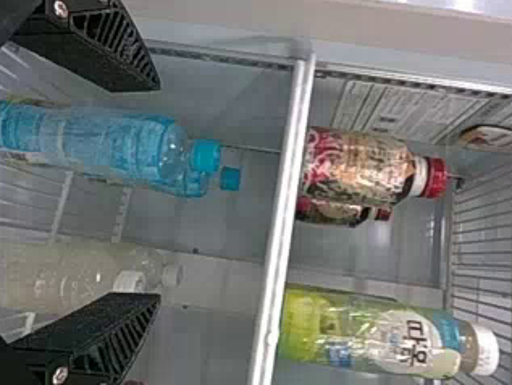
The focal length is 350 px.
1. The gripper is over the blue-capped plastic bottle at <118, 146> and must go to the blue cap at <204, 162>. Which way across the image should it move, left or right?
right
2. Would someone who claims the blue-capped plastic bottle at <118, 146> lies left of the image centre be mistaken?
no
